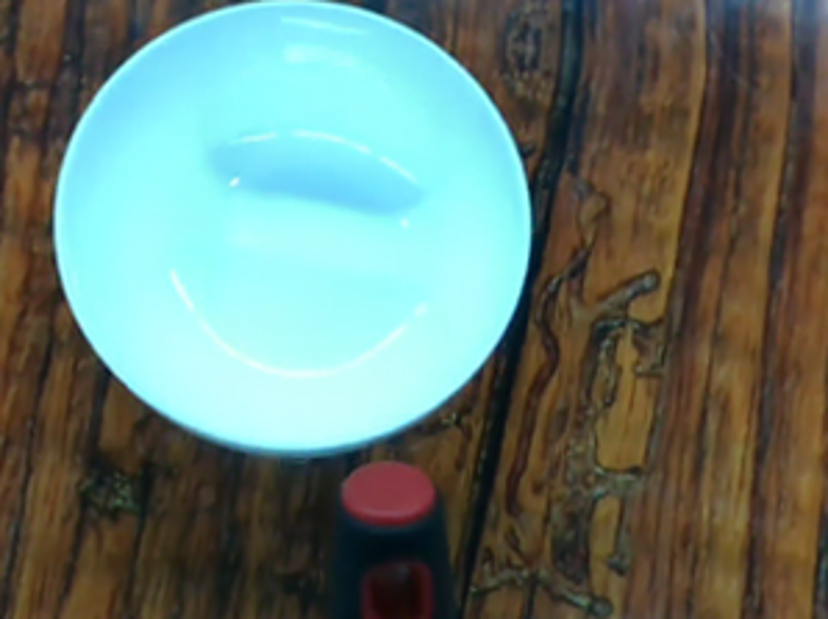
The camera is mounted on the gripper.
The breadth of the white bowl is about 15.3 cm.
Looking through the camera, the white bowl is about 47.3 cm away.
